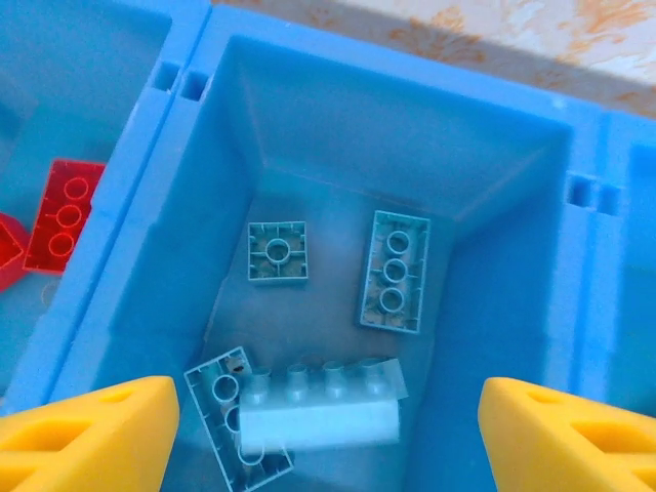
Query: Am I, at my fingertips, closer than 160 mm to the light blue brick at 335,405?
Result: yes
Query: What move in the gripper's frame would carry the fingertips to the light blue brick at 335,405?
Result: 3 mm to the right, 61 mm down and 53 mm forward
